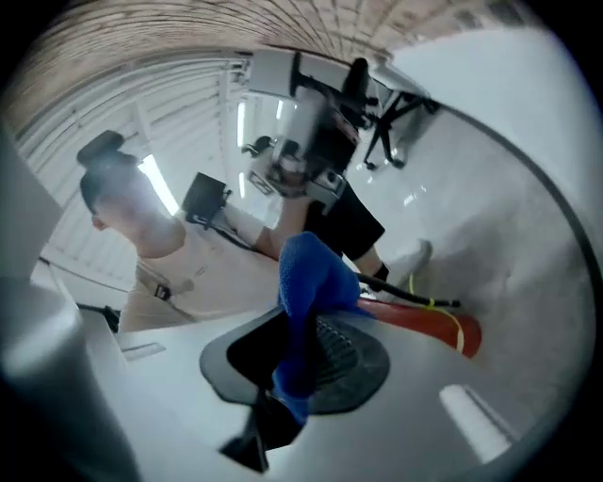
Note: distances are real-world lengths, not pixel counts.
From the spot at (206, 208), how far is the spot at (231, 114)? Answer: 150.4 inches.
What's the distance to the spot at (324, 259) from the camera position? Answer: 4.1 inches.
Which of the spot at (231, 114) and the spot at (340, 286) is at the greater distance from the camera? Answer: The spot at (231, 114).
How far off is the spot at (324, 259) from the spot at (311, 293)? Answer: 1.1 inches.
